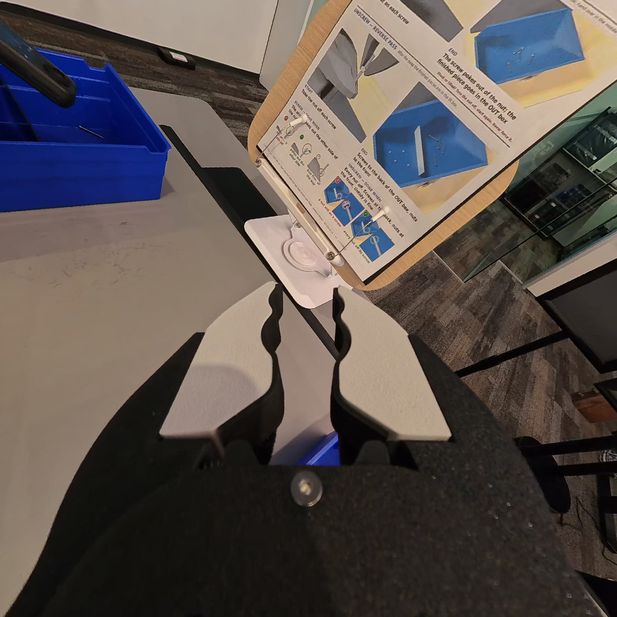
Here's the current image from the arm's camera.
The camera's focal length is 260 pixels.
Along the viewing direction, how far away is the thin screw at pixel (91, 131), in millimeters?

Roughly 461 mm

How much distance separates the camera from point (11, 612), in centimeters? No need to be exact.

Roughly 4 cm

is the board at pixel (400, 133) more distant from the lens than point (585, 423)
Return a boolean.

False

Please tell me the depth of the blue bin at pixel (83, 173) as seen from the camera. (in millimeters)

Roughly 347 mm

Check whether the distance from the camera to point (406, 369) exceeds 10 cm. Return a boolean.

False

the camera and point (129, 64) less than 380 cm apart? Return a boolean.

True

